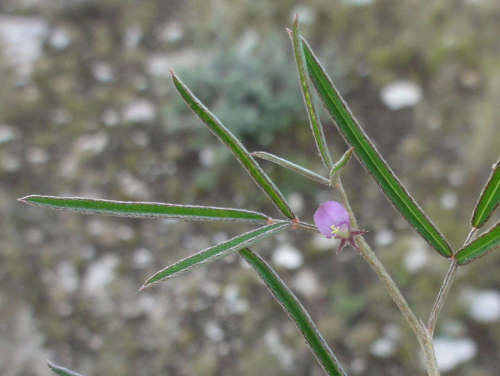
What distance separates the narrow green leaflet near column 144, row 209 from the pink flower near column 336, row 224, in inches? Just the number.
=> 1.0
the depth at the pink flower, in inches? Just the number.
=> 3.2
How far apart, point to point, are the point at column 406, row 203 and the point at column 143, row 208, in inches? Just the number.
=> 1.3
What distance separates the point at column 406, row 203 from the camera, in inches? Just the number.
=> 3.4
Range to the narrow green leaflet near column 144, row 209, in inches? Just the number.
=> 3.4
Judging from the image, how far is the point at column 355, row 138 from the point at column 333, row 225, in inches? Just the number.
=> 0.5
